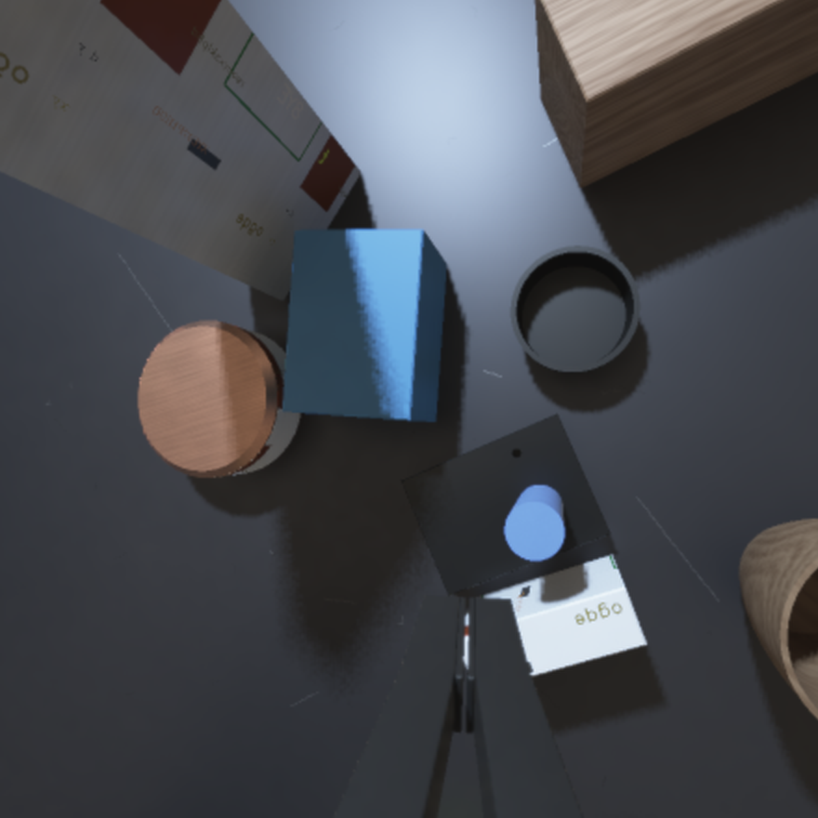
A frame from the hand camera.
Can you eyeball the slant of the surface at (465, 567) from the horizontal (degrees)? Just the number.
0
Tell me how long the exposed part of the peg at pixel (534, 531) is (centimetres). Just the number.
6.0
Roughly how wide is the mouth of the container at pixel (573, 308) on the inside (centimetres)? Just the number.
5.5
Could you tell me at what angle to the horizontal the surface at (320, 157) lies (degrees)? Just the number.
90
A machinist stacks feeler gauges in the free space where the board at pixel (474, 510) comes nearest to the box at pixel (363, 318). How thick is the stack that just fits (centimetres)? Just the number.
2.3
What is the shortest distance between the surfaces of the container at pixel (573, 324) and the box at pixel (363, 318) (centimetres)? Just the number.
3.9
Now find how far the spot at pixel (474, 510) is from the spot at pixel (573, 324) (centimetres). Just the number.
10.8
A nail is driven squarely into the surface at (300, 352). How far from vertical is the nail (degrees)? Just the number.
0
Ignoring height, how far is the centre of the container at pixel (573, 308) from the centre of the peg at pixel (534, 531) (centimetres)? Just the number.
9.8
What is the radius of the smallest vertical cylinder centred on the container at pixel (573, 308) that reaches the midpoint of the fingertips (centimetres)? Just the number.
10.2
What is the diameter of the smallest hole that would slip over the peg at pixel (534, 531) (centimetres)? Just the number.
2.3
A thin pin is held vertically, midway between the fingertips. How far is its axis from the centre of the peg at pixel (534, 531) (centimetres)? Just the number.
1.0
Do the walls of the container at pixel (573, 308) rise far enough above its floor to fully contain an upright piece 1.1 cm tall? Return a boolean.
True
